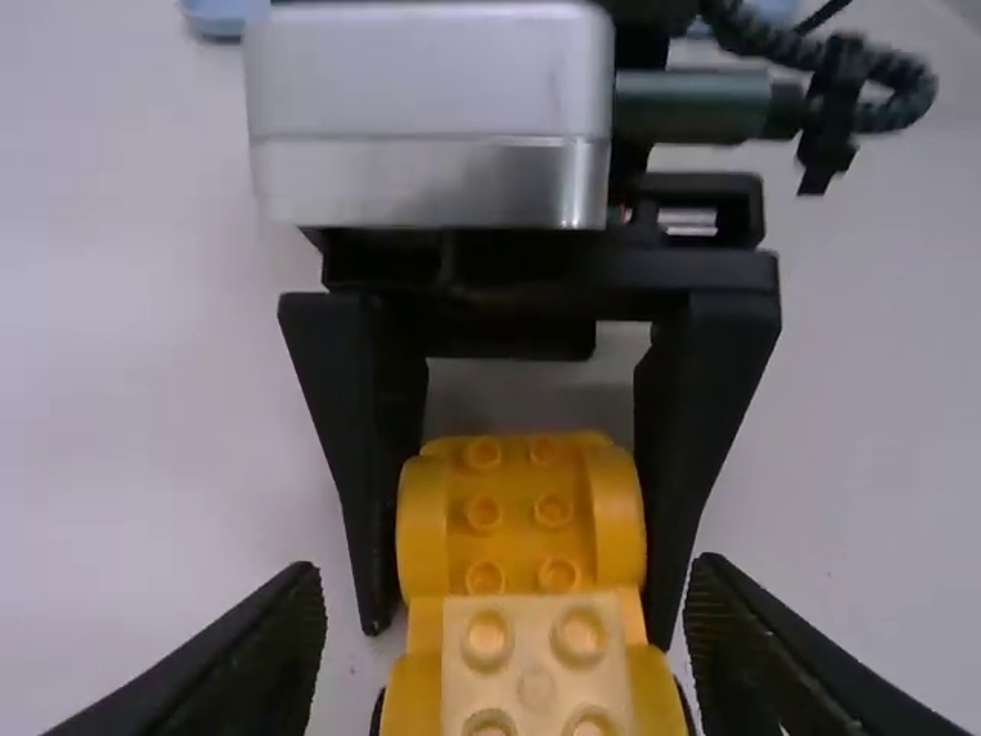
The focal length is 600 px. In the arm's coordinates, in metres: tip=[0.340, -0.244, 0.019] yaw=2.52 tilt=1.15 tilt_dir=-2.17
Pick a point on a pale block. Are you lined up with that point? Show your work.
Pale block: at (535, 681)
Spot straight below the gripper: (511, 617)
Error right in the image ≈ 0.004 m
Error up in the image ≈ -0.011 m
Image right, in the arm's axes = (cos(yaw), sin(yaw)) = (cos(2.52), sin(2.52)) = (-0.813, 0.582)
Image up, in the arm's axes = (-sin(yaw), cos(yaw)) = (-0.582, -0.813)
Move = error right × image right + error up × image up = 0.004 × (-0.813, 0.582) + (-0.011) × (-0.582, -0.813) = (0.003, 0.011) m
Goal = tip + move = (0.340, -0.244) + (0.003, 0.011) = (0.343, -0.233) m
Distance to move = √(0.003² + 0.011²) = 0.011 m
Lined up (within 0.02 m)? 0.011 < 0.02, so yes
